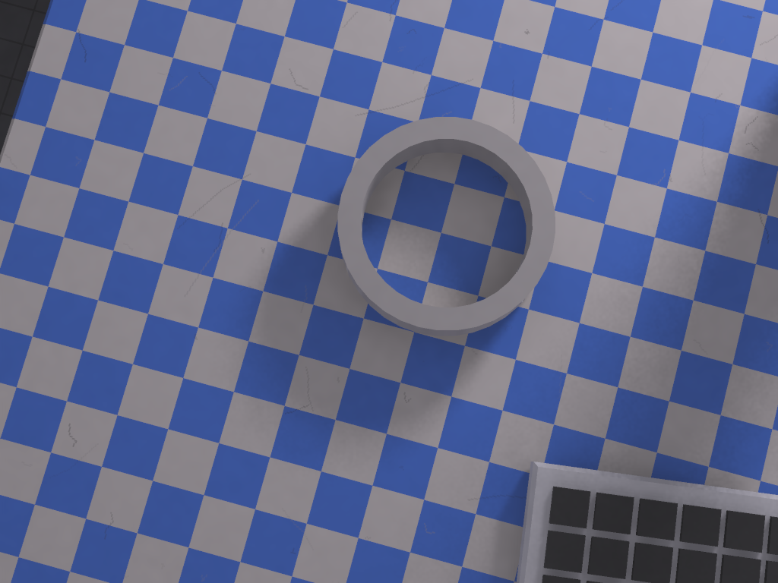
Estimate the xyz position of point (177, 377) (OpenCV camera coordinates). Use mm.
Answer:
(-96, 39, 549)

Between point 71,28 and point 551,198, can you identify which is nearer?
point 551,198

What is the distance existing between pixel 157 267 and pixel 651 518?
24.8 cm

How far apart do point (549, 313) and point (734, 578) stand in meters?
0.139

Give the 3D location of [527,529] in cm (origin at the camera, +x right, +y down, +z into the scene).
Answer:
(6.0, 10.4, 52.6)

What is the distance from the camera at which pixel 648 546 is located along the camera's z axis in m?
0.521

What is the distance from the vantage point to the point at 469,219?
55.9 cm

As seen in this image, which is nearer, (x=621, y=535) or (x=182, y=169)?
(x=621, y=535)

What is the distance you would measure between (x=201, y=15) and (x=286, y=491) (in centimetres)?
22.6

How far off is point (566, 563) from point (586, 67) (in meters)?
0.228

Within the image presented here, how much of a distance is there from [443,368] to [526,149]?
0.109 m

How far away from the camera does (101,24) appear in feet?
1.876

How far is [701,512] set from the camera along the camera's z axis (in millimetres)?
523

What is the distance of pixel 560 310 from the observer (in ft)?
1.814

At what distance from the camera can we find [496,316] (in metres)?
0.528

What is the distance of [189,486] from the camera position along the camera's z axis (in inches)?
21.33

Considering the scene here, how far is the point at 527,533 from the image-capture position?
526 millimetres

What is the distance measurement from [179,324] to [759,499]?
0.882 ft

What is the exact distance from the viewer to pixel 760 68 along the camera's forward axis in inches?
22.40

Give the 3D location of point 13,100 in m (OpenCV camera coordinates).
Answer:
(-0.472, -0.240, 1.520)
